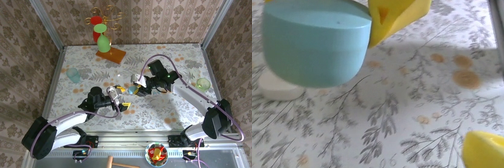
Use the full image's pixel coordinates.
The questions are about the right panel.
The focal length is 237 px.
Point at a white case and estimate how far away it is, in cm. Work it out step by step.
Location: (281, 86)
Edges: (259, 78), (294, 98)
Size in the image = √((294 - 259)² + (98 - 78)²) = 40 px
Real size ≈ 5.3 cm
Distance = focal length × real size / size in the image = 237 × 5.3 / 40 = 31.4 cm
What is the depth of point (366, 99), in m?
0.313
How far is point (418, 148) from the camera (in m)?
0.259
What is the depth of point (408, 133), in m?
0.274
